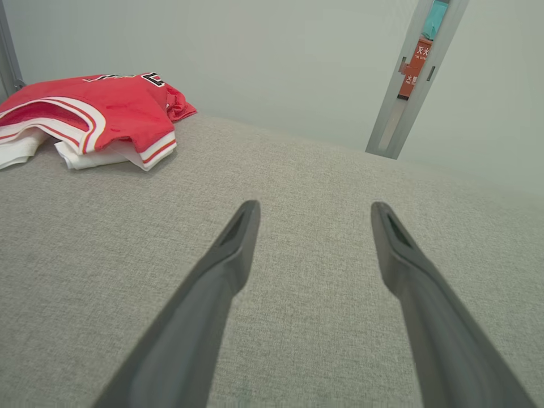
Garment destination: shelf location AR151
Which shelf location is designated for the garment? Shelf location AR151
Where along the depth axis is point column 200, row 190, counting from the camera, in inches? Reply in plain English. Depth: 11.6 in.
Which of the two, the orange label located at column 413, row 68 or point column 42, row 258, is further from the camera? Reply in plain English. Farther: the orange label located at column 413, row 68
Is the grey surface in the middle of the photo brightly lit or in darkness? Brightly lit
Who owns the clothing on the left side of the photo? The photo cannot show that.
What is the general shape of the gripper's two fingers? The fingers are long and narrow, with rounded tips.
What is the depth value of point column 202, row 389, in inches? Reply in plain English. I'd say 2.6 in.
